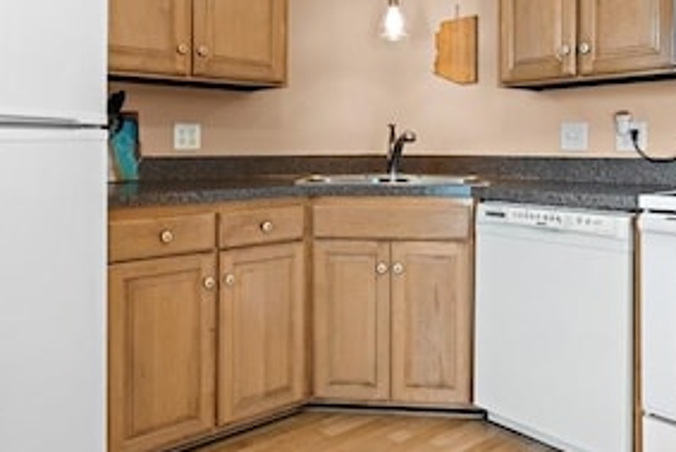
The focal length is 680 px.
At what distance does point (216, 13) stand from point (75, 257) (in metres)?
1.16

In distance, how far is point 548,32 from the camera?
251 centimetres

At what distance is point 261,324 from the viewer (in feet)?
8.22

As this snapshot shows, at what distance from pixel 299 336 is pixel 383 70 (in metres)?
1.48

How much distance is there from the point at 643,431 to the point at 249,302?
132 centimetres

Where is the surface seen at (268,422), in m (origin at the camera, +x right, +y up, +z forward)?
(-0.25, -0.72, 2.64)

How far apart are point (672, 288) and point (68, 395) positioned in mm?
1679

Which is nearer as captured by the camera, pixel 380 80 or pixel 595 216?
pixel 595 216

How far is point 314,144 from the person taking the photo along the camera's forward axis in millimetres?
3282

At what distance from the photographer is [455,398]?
261 cm

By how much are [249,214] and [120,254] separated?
48 centimetres

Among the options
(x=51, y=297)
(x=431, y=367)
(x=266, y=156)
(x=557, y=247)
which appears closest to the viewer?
(x=51, y=297)

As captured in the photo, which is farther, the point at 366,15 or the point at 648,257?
the point at 366,15

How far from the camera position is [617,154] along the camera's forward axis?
2.63m

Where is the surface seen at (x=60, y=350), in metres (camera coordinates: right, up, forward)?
(-0.72, -0.32, 1.87)

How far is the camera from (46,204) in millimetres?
1789

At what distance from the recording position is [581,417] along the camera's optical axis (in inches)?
87.2

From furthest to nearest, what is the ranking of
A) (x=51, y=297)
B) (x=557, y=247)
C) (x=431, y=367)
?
(x=431, y=367) → (x=557, y=247) → (x=51, y=297)

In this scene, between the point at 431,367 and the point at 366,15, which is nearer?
the point at 431,367

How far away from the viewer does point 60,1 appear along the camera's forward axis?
5.81 ft

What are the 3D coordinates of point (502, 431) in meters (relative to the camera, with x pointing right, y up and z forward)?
(0.60, -0.73, 2.53)

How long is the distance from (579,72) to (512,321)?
93 cm

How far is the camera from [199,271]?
231 cm
